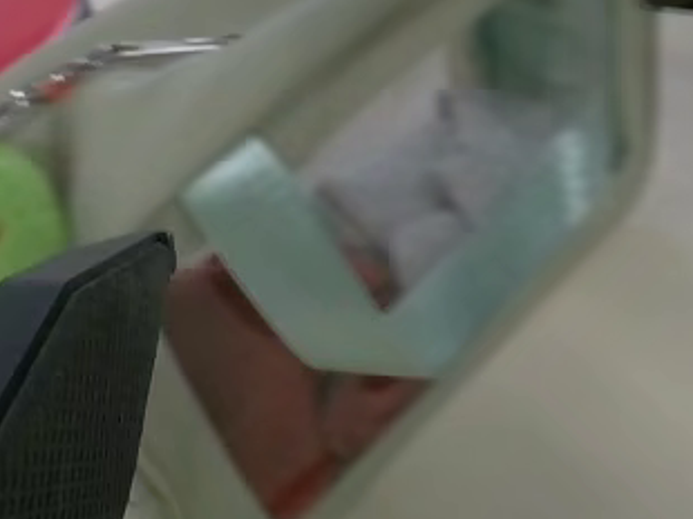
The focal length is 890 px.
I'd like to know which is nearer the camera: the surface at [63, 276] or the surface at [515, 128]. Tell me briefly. Should be the surface at [63, 276].
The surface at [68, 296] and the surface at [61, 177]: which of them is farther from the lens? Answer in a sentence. The surface at [61, 177] is deeper.
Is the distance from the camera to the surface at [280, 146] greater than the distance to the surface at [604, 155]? nope
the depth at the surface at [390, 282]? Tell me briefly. About 11.2 inches.
